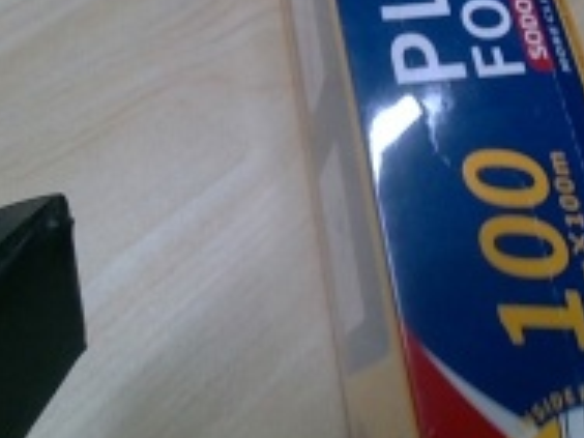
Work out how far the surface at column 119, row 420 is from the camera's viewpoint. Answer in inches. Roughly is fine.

6 in

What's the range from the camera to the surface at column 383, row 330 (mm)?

115 mm

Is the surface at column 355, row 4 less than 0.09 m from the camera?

no

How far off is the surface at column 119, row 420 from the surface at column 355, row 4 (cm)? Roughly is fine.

10 cm

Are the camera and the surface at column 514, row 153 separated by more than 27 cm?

no

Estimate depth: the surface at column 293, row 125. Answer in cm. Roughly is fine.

17 cm

